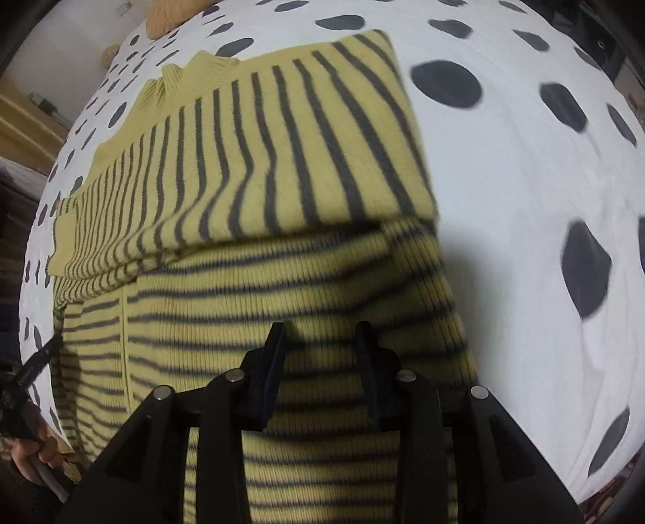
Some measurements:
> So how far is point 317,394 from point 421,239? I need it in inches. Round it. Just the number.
3
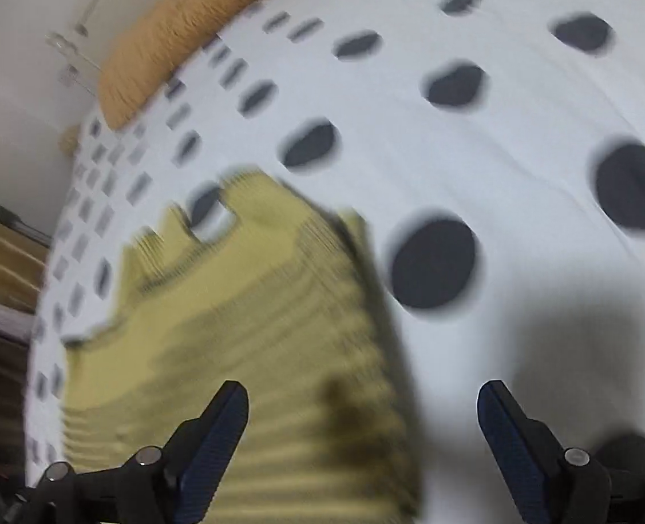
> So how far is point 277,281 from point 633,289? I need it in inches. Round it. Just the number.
9
